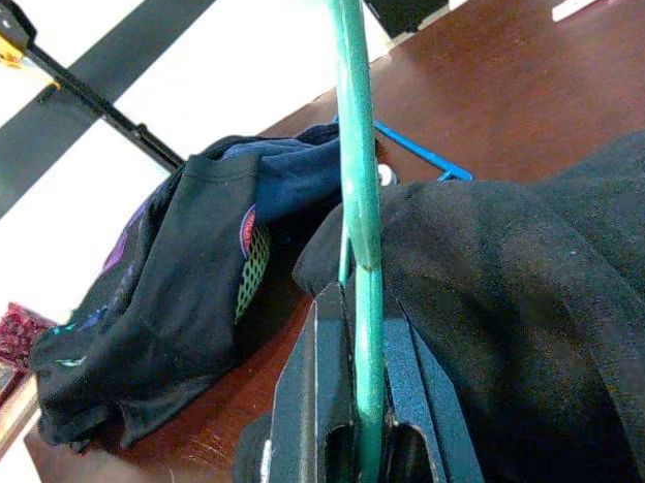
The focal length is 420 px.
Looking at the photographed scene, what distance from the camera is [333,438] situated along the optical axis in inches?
2.58

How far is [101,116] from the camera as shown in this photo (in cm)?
82.7

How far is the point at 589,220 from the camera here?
11.3 cm

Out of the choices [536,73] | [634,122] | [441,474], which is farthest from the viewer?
[536,73]

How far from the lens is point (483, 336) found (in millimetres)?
114

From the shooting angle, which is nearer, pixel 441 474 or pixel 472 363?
pixel 441 474

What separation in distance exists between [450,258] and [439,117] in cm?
21.9

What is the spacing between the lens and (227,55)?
0.894 m

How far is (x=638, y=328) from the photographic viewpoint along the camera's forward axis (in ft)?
0.279

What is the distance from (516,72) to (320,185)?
0.496ft

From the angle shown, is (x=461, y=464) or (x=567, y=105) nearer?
(x=461, y=464)

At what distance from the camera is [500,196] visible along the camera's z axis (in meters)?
0.120

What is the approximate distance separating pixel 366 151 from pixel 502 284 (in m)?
0.066

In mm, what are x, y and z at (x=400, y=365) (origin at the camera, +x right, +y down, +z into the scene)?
(14, 22, 75)

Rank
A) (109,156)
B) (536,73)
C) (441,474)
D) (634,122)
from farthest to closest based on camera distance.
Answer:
(109,156) → (536,73) → (634,122) → (441,474)

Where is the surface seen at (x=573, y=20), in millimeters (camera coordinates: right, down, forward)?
(165, -146, 275)

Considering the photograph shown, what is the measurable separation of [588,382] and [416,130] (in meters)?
0.252

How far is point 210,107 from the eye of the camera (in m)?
0.928

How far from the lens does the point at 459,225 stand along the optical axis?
12.2cm

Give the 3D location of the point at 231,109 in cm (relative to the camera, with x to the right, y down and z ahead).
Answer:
(-20.6, -29.7, 94.4)

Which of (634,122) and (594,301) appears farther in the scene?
(634,122)

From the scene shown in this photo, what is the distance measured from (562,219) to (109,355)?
26.0cm

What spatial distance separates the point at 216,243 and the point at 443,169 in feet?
0.483
